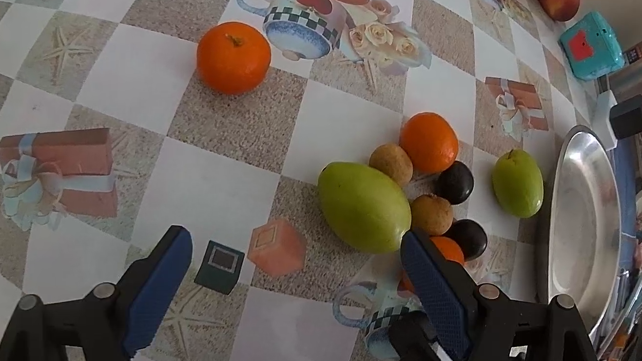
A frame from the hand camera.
Query: To place a cup beside the large green fruit at (362, 207) on the side away from the lone orange at (233, 57), should it go right or left of the large green fruit at (362, 207) in the image?
Result: right
Query: If you cropped rows off the bottom of the photo one at a time, which of the lone orange at (233, 57) or the large green fruit at (362, 207) would disappear first?
Result: the large green fruit
Query: Which edge of the image, left or right, should be trimmed inward to remove the large green fruit at (362, 207) while keeping the lone orange at (233, 57)?
Result: right
